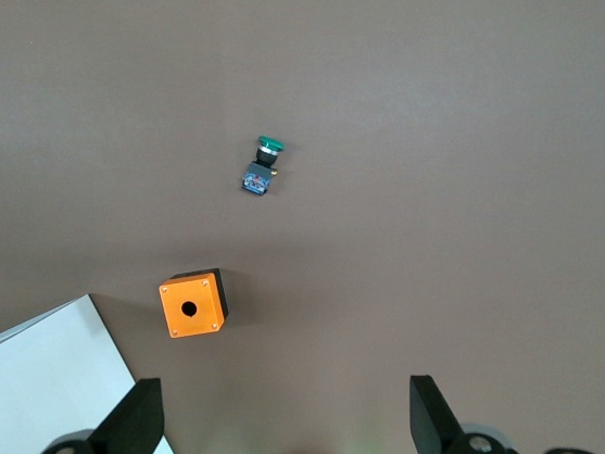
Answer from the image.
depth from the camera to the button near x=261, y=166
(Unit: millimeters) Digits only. 591
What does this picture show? It shows an orange and black box with a round hole, a small green-topped push-button part and a white object on a plain surface, with black gripper fingers at the bottom edge.
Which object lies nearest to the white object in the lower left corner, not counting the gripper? The orange and black box
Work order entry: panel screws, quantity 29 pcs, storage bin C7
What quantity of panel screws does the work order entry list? The entry lists 29 pcs of panel screws.
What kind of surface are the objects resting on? They are on a plain, smooth grey-brown surface.
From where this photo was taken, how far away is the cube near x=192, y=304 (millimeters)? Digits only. 600
